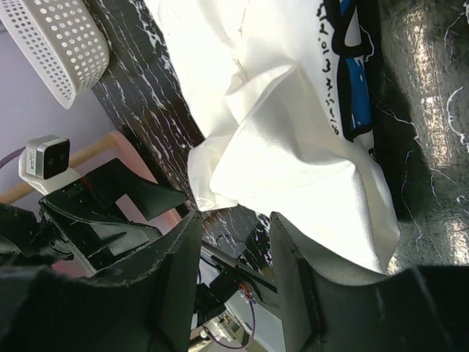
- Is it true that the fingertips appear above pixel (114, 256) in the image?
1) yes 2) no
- 1) yes
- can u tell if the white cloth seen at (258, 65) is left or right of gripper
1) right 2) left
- 1) right
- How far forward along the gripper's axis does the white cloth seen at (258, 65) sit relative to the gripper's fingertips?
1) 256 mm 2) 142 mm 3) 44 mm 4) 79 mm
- 2) 142 mm
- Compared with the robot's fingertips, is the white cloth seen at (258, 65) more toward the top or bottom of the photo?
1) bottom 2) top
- 2) top
